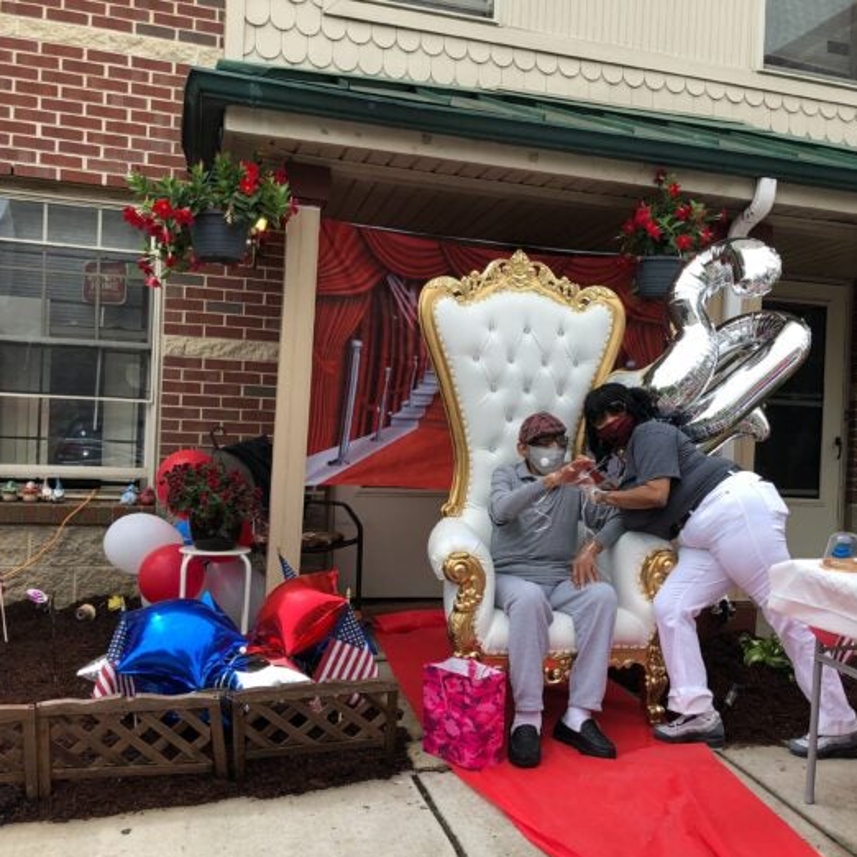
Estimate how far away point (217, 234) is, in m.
4.000
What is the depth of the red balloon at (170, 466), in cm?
453.5
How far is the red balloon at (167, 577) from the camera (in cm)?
437.1
